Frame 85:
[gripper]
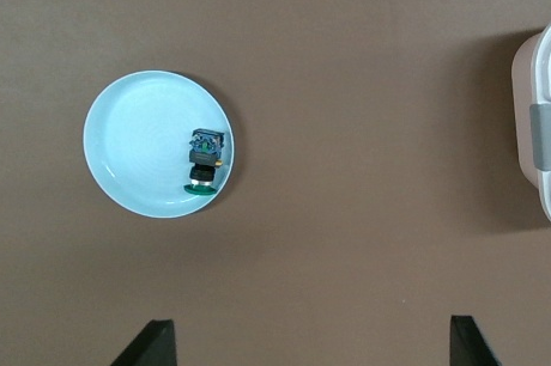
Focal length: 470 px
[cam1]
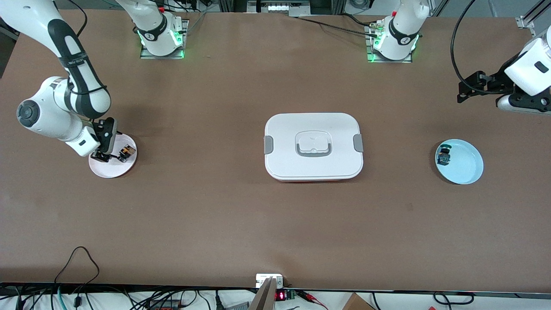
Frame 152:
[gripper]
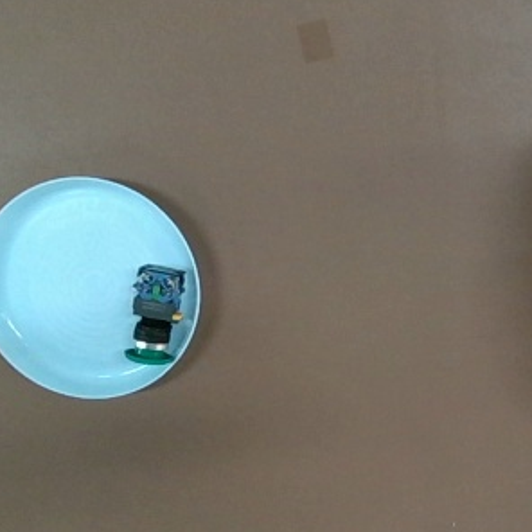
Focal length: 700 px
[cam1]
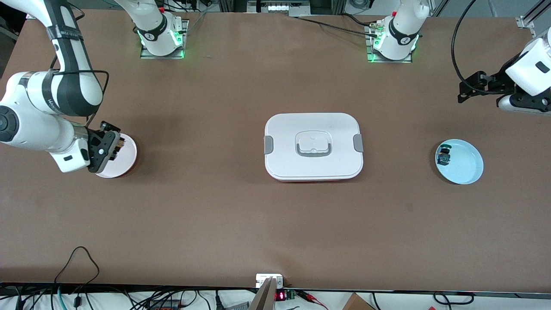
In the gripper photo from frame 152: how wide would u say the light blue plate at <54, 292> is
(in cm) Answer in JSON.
{"result_cm": 18.4}
